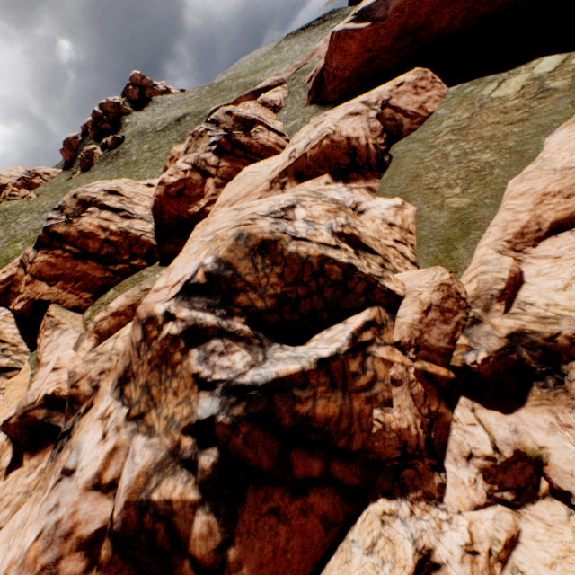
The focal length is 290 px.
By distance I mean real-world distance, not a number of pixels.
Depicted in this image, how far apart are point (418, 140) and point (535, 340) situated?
16376 millimetres

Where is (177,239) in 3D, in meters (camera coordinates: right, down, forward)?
(-9.61, -4.20, 25.11)

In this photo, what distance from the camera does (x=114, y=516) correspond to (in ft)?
20.7

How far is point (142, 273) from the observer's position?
79.8 ft

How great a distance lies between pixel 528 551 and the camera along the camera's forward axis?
6277mm

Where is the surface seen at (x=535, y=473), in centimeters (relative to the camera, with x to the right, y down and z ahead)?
(590, 445, 686)

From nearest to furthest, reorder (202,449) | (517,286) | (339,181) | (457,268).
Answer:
(202,449) → (517,286) → (457,268) → (339,181)

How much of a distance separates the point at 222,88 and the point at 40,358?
6095 centimetres

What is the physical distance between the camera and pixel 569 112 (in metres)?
15.0

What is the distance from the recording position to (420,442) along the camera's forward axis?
7.31 metres

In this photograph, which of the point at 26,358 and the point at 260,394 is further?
the point at 26,358

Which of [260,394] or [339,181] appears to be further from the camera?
[339,181]

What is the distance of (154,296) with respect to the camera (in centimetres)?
918

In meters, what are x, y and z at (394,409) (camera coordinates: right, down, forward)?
(2.76, 3.13, 7.39)

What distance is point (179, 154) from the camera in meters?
35.8

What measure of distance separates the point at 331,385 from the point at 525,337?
5569 millimetres

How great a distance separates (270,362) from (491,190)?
45.7 ft

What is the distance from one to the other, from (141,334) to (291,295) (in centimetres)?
454

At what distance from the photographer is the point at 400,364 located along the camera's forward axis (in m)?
7.82

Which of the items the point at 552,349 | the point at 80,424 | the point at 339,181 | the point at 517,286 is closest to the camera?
the point at 552,349

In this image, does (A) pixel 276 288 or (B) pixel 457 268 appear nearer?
(A) pixel 276 288

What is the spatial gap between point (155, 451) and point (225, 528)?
2328 mm

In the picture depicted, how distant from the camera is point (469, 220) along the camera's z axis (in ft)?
43.8
